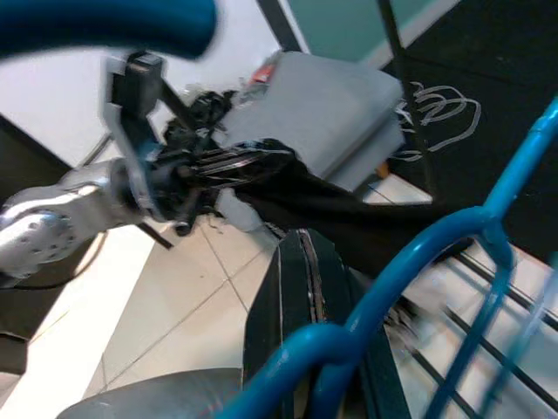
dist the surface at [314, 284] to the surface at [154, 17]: 8.7cm
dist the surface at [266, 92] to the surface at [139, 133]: 84.2cm
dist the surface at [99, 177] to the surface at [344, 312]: 25.6cm
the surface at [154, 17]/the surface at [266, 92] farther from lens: the surface at [266, 92]
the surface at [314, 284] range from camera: 7.6cm
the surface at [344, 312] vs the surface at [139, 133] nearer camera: the surface at [344, 312]
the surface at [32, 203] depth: 26.7cm
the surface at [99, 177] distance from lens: 27.2cm
